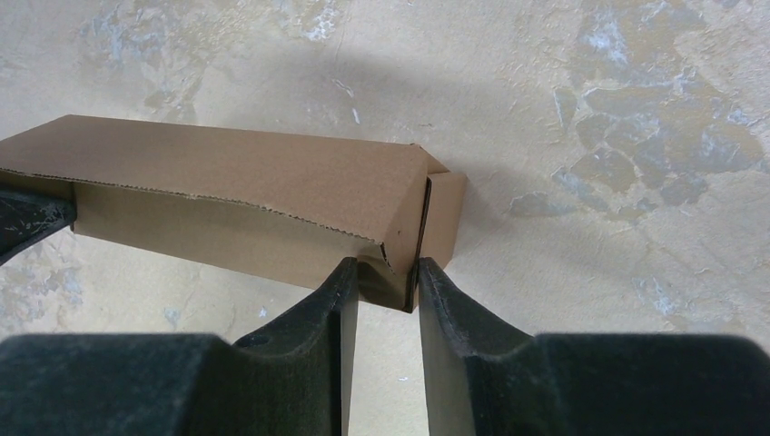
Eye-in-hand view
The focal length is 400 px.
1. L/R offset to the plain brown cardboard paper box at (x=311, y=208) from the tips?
23 millimeters left
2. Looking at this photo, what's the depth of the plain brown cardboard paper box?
120 millimeters
